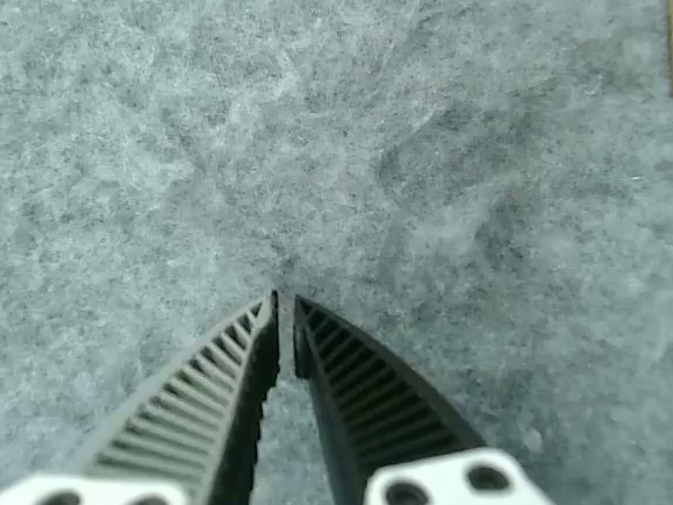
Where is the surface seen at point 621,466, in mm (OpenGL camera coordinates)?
(72, -54, -132)

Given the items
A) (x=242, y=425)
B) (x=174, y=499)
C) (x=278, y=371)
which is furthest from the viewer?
(x=278, y=371)

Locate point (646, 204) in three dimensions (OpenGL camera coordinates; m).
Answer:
(0.087, 0.013, -0.147)

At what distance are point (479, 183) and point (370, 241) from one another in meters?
0.04

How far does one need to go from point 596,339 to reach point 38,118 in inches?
6.64

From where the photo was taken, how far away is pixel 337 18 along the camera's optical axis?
15.9 cm

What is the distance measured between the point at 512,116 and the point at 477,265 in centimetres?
4.6

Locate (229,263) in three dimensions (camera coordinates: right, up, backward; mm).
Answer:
(-30, -3, -145)

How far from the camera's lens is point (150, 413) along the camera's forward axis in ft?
0.30

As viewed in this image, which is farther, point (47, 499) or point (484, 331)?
point (484, 331)

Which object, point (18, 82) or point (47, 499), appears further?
point (18, 82)

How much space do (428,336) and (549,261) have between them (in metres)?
0.04

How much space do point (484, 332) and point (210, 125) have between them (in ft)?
0.32

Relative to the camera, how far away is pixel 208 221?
147 millimetres

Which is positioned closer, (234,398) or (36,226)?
(234,398)

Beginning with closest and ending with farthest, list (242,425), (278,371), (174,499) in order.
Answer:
(174,499) → (242,425) → (278,371)

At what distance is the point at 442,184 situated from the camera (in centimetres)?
14.8

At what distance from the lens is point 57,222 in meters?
0.15

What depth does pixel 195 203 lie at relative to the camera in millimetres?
148

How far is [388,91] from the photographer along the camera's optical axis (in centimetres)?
15.4

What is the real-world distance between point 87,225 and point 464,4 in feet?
0.42

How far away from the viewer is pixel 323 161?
5.90 inches

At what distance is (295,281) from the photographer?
14.3 centimetres
